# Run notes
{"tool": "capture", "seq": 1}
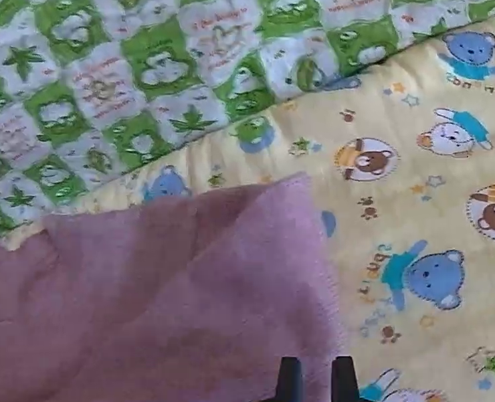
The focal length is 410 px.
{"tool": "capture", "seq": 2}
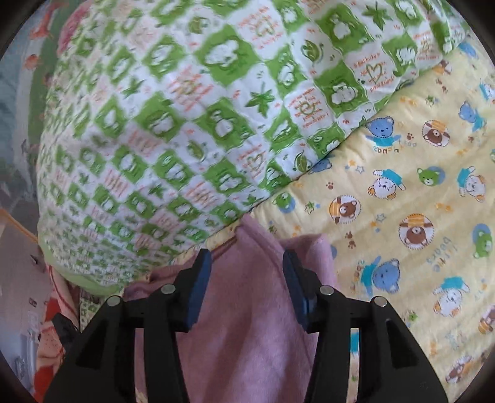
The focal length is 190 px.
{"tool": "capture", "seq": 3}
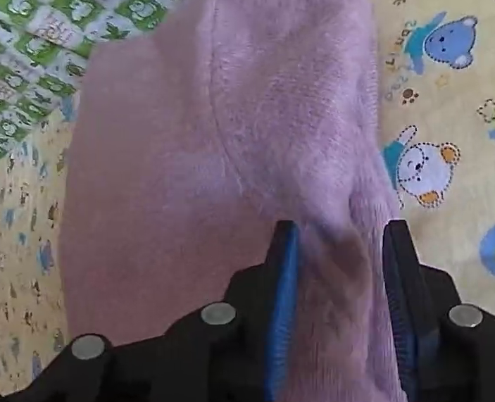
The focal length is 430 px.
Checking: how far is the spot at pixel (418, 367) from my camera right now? 71 mm
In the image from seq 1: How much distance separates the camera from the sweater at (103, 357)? 186 mm
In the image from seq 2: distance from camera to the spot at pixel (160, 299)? 68 mm
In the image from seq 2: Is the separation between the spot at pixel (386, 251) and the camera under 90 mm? no
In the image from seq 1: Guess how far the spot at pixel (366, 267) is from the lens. 164 mm
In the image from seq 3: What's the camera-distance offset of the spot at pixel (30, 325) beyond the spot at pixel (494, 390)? 348 mm
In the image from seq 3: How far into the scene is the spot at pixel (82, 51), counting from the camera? 367 mm
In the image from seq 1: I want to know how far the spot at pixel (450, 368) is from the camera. 126 mm
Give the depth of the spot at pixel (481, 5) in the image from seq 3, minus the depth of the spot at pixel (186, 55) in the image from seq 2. 38 mm
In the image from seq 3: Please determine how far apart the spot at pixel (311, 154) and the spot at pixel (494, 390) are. 102 mm
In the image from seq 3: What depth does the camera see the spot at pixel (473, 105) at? 144 mm
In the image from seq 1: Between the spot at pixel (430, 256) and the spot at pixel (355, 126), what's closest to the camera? the spot at pixel (430, 256)
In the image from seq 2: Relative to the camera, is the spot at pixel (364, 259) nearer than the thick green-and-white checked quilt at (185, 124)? yes
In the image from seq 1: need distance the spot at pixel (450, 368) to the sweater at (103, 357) 158 mm
